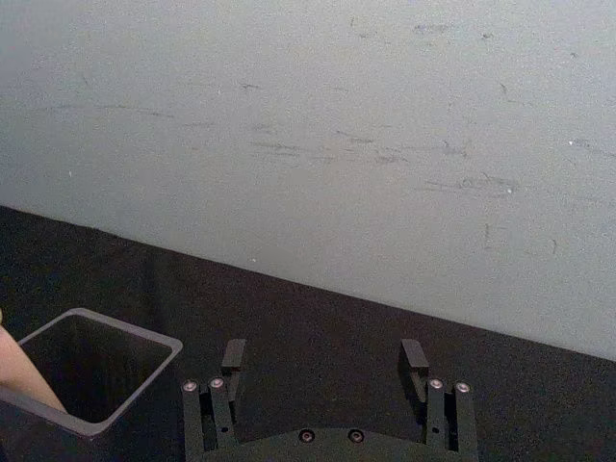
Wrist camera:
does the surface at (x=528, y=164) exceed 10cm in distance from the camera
yes
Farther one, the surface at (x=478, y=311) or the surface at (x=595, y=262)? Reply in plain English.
That's the surface at (x=478, y=311).
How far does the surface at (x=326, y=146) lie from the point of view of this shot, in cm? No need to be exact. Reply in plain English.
Maybe 40cm.
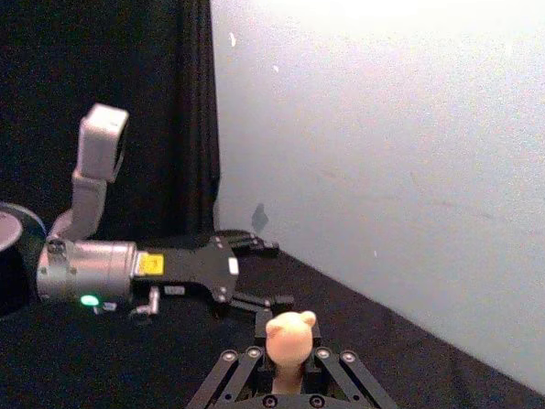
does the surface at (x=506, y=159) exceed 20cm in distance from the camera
yes
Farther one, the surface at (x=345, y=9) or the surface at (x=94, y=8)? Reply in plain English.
That's the surface at (x=94, y=8).
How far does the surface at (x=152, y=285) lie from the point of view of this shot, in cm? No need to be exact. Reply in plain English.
Maybe 33cm.
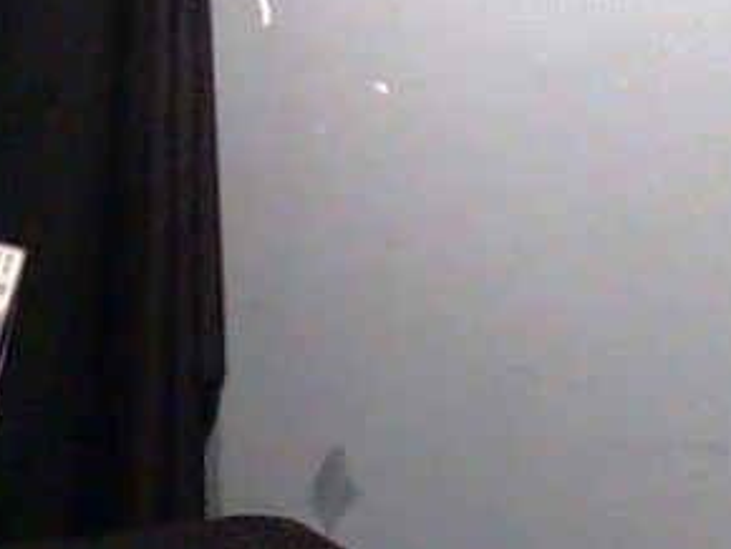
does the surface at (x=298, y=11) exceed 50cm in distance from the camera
yes
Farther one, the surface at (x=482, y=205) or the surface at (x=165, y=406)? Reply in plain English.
That's the surface at (x=165, y=406).
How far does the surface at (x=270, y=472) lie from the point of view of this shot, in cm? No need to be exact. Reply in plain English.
Maybe 92cm.
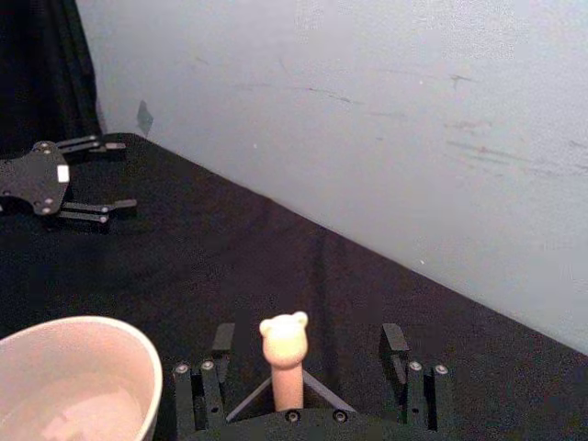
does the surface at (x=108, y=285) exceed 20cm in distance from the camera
yes
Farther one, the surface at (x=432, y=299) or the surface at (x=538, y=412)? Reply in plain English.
That's the surface at (x=432, y=299).
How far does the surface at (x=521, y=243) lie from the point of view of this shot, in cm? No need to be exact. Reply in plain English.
Maybe 35cm.
